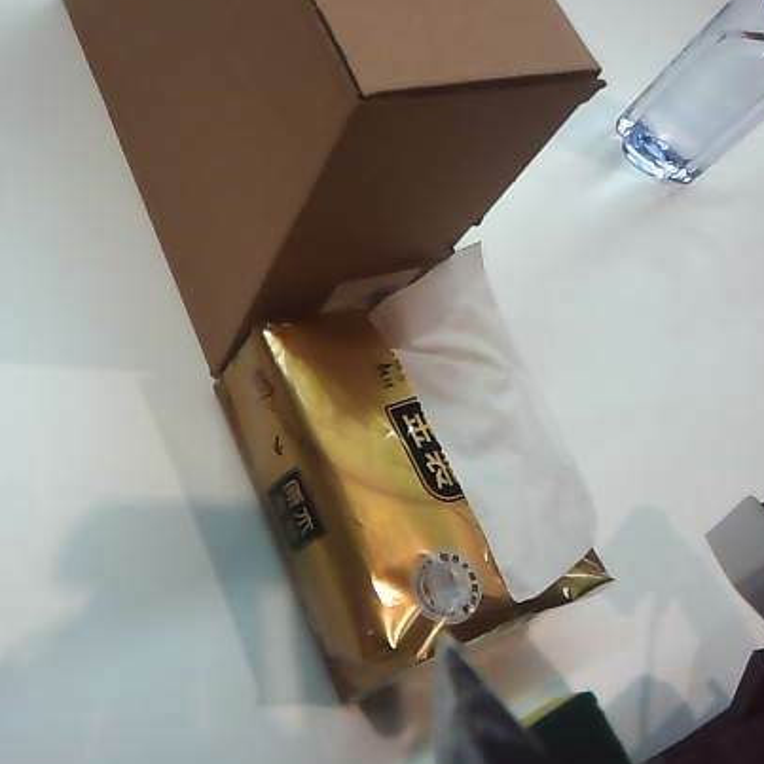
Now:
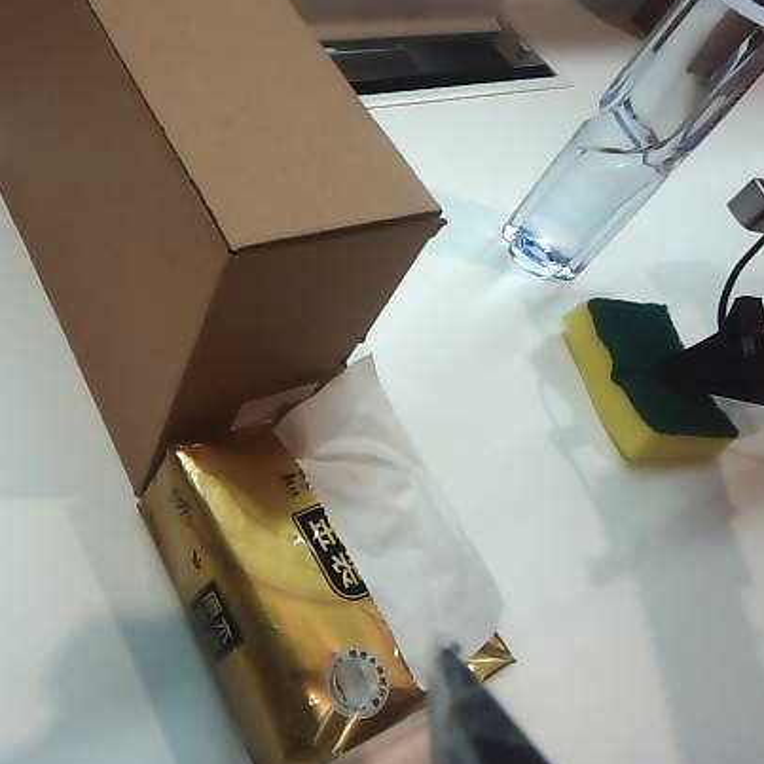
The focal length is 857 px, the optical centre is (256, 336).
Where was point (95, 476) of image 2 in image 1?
[170, 352]
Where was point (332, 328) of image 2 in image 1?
[450, 205]
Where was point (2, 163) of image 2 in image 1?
[81, 3]
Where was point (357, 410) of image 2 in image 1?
[460, 302]
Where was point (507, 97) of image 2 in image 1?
out of view
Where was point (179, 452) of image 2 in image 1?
[265, 331]
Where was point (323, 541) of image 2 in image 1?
[417, 437]
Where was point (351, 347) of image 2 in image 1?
[464, 230]
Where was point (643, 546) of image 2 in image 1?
[742, 473]
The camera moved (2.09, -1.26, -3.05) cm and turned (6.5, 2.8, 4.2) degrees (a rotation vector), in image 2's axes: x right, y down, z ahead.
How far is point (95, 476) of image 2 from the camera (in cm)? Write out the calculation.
In image 1: (170, 352)
Lens distortion: small
Corrected for the turn = (170, 352) rotated by (-6.5, -2.8, -4.2) degrees = (131, 458)
Shift in x = 131 - 95 = 36 px
Pixels from centre = 131 - 256 = -125 px
Depth = (focal length · move right - pixels from centre · move ahead) / shift = (857 · 2.09 - (-125) · (-3.05)) / 36 = (1791.13 - 381.25) / 36 = 1409.88 / 36 = 39.2 cm
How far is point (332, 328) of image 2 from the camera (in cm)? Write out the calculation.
In image 1: (450, 205)
Lens distortion: small
Corrected for the turn = (450, 205) rotated by (-6.5, -2.8, -4.2) degrees = (398, 292)
Shift in x = 398 - 332 = 66 px
Pixels from centre = 398 - 256 = 142 px
Depth = (focal length · move right - pixels from centre · move ahead) / shift = (857 · 2.09 - 142 · (-3.05)) / 66 = (1791.13 - (-433.1)) / 66 = 2224.23 / 66 = 33.7 cm
